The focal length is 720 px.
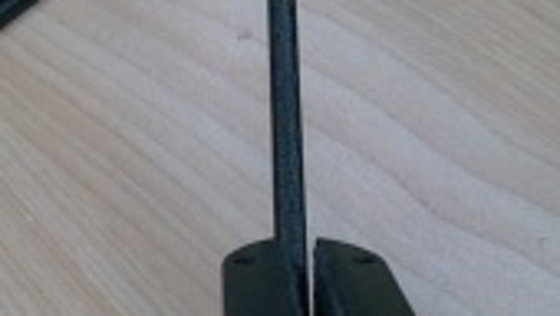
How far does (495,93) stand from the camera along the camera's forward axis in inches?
7.32

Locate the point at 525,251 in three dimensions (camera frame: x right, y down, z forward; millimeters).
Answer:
(55, 22, 164)

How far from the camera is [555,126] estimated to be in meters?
0.181

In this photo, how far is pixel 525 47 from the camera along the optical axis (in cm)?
19.3

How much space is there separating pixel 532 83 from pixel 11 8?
139 millimetres

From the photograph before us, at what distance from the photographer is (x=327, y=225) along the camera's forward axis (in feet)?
0.549

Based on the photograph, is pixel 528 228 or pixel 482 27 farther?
pixel 482 27

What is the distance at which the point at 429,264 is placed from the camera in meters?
0.162

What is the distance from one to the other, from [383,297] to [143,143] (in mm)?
104

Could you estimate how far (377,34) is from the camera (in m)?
0.195

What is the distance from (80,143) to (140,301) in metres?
0.046

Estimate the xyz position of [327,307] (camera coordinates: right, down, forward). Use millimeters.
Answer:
(6, 19, 91)

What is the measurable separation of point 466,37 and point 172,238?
0.093 m

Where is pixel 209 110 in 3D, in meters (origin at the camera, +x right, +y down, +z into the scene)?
(-0.018, -0.012, 0.184)

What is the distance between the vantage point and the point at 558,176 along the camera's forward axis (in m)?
0.174

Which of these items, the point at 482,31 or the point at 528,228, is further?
the point at 482,31

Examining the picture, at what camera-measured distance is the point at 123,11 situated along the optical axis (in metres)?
0.200

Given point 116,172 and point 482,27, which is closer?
point 116,172

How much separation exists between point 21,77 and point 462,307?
0.125 meters

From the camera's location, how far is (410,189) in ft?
0.564

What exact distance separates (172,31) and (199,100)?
0.078 feet
